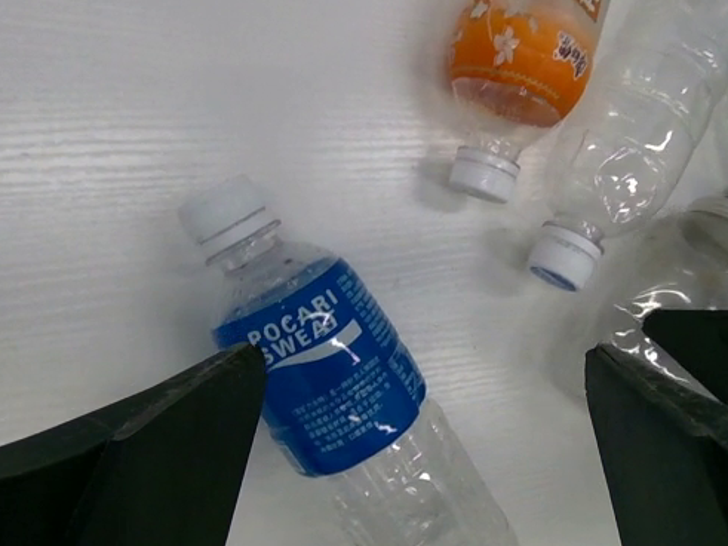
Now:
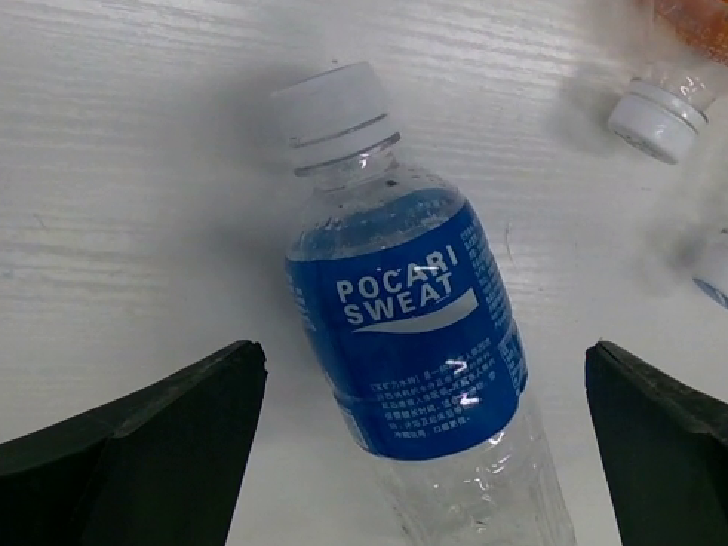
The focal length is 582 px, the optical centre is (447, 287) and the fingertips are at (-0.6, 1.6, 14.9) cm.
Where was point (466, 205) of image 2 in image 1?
[340, 260]
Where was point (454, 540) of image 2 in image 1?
[396, 540]
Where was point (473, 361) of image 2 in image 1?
[367, 375]
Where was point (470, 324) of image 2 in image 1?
[359, 346]
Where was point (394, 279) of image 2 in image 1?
[290, 321]
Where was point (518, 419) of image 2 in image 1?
[422, 421]
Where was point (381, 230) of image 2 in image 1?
[274, 289]
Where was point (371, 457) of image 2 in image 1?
[312, 482]
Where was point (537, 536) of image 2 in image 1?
[468, 524]
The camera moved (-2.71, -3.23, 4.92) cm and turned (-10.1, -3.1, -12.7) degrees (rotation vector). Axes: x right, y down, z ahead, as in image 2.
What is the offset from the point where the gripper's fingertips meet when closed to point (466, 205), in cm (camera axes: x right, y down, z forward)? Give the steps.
In image 1: (340, 260)
Lens distortion: small
Without the rotation = (340, 260) rotated by (10.1, 3.1, 12.7) degrees = (390, 137)
Parallax in x = 390 − 466 = -76 px
Pixels from centre = 390 − 447 = -57 px
Depth = (focal length × move right − pixels from centre × move ahead) ÷ parallax = (582 × (-2.71) − (-57) × 4.92) ÷ (-76) = (-1577.22 − (-280.44)) ÷ (-76) = -1296.78 ÷ (-76) = 17.1 cm
Right of the camera = (x − centre x) × depth ÷ focal length = (466 − 447) × 17.1 ÷ 582 = 0.6 cm
Down from the camera = (y − centre y) × depth ÷ focal length = (205 − 287) × 17.1 ÷ 582 = -2.4 cm
Offset = (right, down, depth) − fingertips = (0.6, -2.4, 17.1) − (-0.6, 1.6, 14.9) = (1.2, -4.0, 2.2) cm
Would the fingertips close on that exact spot? no
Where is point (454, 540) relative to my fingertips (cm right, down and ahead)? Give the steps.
In image 1: (396, 540)
Lens distortion: small
Without the rotation = (396, 540) rotated by (10.1, 3.1, 12.7) degrees = (389, 413)
Parallax in y = 413 − 540 = -127 px
Pixels from centre = 413 − 287 = 126 px
Depth = (focal length × move down − pixels from centre × move ahead) ÷ parallax = (582 × (-3.23) − 126 × 4.92) ÷ (-127) = (-1879.86 − 619.92) ÷ (-127) = -2499.78 ÷ (-127) = 19.7 cm
Right of the camera = (x − centre x) × depth ÷ focal length = (454 − 447) × 19.7 ÷ 582 = 0.2 cm
Down from the camera = (y − centre y) × depth ÷ focal length = (540 − 287) × 19.7 ÷ 582 = 8.6 cm
Offset = (right, down, depth) − fingertips = (0.2, 8.6, 19.7) − (-0.6, 1.6, 14.9) = (0.8, 7.0, 4.8) cm
Would the fingertips close on that exact spot? no
